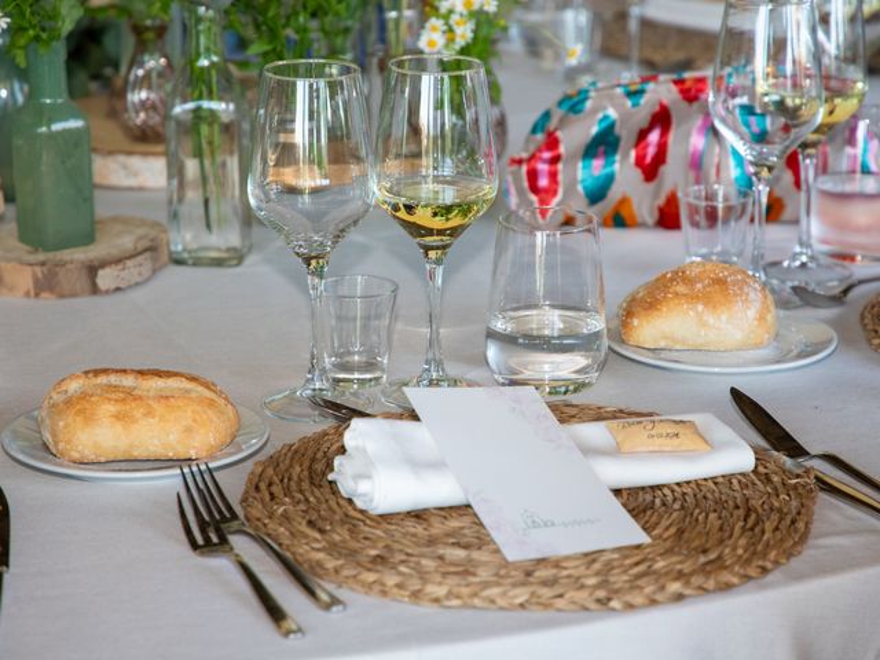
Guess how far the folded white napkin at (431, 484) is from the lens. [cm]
About 126.4 centimetres from the camera.
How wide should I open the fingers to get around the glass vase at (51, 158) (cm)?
About 6.6 centimetres.
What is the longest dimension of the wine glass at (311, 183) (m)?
0.244 metres end to end.
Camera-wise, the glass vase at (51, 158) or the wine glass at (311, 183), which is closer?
Closer: the wine glass
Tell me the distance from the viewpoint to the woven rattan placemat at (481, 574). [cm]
119.6 centimetres.
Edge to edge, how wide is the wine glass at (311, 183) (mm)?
84 millimetres
